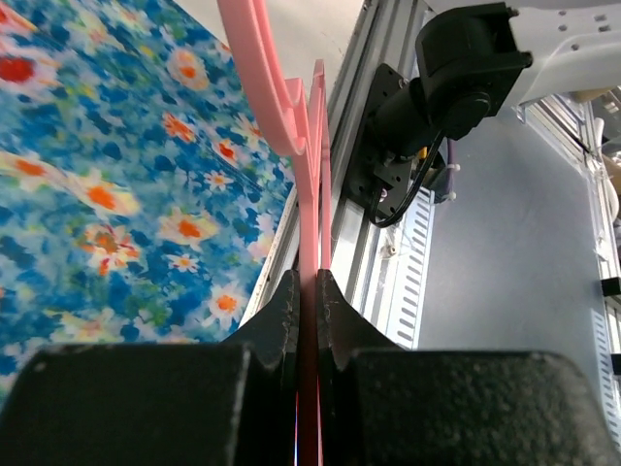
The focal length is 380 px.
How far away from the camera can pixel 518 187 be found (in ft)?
1.805

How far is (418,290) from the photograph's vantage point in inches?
14.53

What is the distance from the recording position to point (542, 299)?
48.7 cm

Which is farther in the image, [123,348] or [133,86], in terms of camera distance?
[133,86]

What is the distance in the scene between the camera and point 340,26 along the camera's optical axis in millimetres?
449

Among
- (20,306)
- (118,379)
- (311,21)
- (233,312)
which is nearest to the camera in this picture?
(118,379)

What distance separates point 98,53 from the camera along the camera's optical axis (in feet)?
0.894

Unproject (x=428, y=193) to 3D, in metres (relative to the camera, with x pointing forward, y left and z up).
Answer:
(0.434, -0.134, 0.041)

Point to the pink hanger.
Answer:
[308, 195]

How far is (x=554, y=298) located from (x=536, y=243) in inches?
3.06

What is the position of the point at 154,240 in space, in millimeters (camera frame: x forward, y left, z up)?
(252, 103, -7)

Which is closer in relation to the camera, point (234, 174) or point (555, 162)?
point (234, 174)

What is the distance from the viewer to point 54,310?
211 mm

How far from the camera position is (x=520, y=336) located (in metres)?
0.434

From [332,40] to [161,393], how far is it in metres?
0.462

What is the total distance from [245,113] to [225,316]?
0.571ft

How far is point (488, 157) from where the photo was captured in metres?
0.532

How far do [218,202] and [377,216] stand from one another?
6.20 inches
